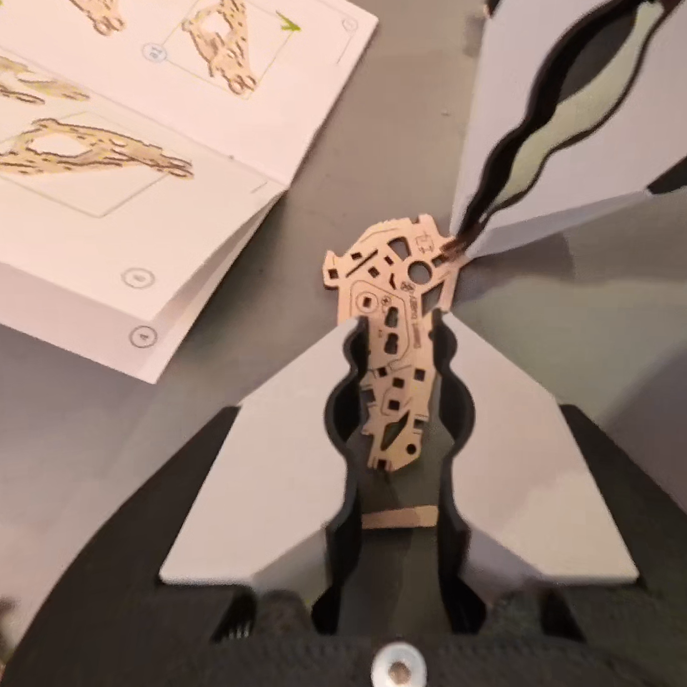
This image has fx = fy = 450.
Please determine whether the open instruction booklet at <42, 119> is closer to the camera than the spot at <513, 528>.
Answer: no
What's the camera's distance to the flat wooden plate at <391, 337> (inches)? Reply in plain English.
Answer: Measured from the camera, the flat wooden plate at <391, 337> is 6.4 inches away.
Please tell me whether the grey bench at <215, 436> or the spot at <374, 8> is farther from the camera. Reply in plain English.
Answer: Between the grey bench at <215, 436> and the spot at <374, 8>, the greater distance from the camera belongs to the spot at <374, 8>.
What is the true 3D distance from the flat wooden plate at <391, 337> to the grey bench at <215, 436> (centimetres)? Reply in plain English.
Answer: The direct distance between the flat wooden plate at <391, 337> and the grey bench at <215, 436> works out to 8.7 centimetres.
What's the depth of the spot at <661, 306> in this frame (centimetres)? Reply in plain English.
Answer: The z-distance from the camera to the spot at <661, 306> is 17.8 centimetres.
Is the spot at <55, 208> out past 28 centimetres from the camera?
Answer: no
